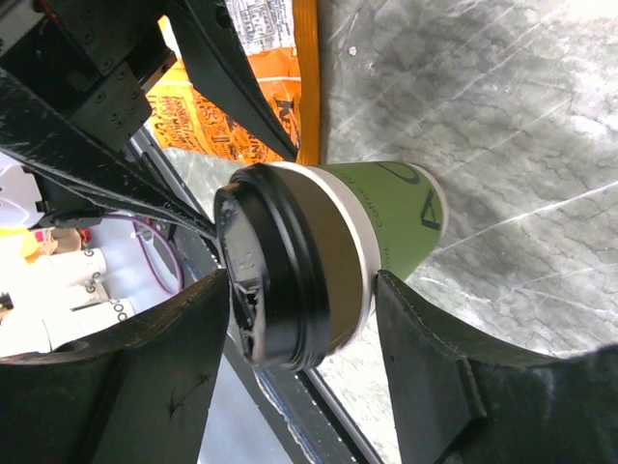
do i go right to grab the lid? Return a boolean. Answer: false
How far off is the lid from whoever took this picture? Tell me briefly. Answer: Somewhere near 0.134 metres.
